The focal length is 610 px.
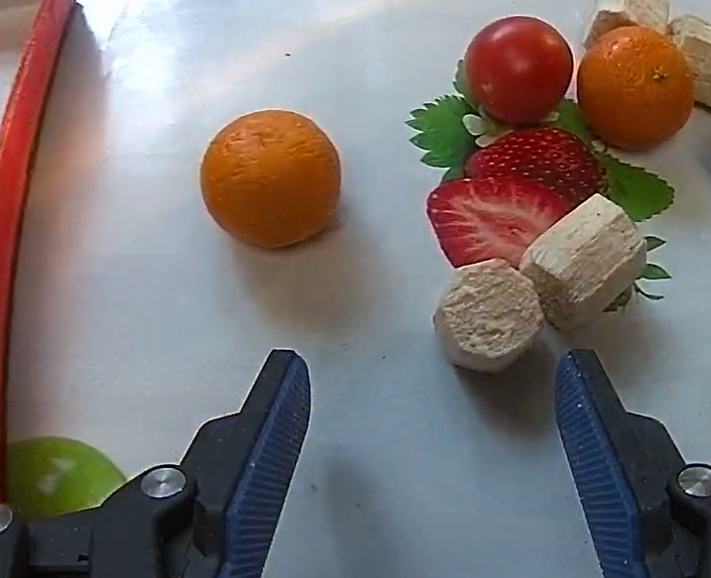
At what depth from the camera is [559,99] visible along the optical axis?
16.5cm

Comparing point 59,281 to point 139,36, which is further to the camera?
point 139,36

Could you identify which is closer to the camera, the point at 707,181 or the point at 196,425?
the point at 196,425

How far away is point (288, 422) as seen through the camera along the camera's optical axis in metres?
0.111

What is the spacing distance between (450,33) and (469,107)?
0.109 feet

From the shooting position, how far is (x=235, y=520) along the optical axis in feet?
0.263

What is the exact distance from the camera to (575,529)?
130 mm

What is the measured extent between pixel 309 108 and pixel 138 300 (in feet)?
0.249

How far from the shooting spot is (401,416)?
142 millimetres

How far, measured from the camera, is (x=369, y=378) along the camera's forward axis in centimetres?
14.6

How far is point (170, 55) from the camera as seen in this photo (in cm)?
18.8

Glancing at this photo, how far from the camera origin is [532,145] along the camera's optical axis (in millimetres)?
173

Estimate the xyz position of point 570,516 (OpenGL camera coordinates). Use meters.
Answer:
(0.049, -0.055, -0.131)

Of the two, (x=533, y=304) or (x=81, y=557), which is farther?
(x=533, y=304)

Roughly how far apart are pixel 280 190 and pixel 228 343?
40 mm

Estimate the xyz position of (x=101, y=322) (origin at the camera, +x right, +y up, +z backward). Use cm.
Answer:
(-6.7, -1.0, -15.1)

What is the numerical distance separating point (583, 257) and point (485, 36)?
7.1 centimetres

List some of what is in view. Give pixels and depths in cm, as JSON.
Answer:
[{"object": "loose orange", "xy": [271, 190], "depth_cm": 14.0}, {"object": "red tray", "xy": [9, 160], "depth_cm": 14.3}]
